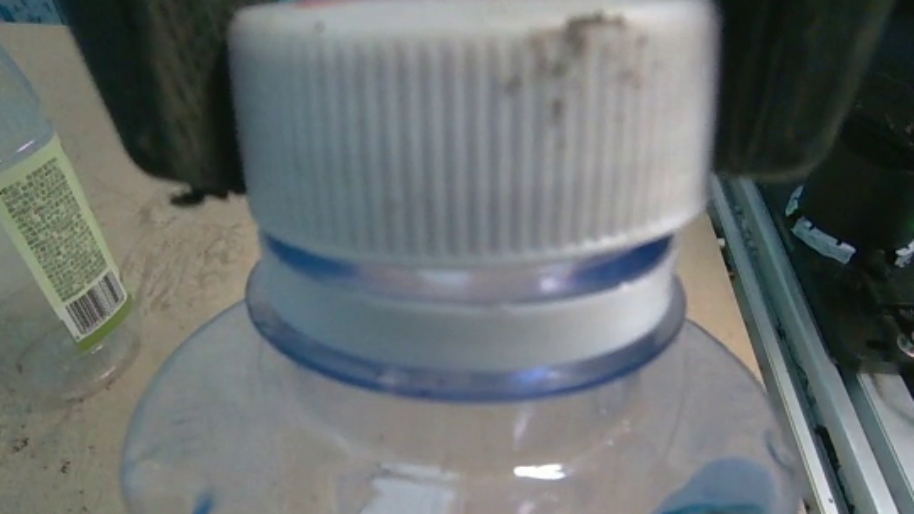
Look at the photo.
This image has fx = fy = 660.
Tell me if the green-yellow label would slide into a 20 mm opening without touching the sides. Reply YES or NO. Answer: NO.
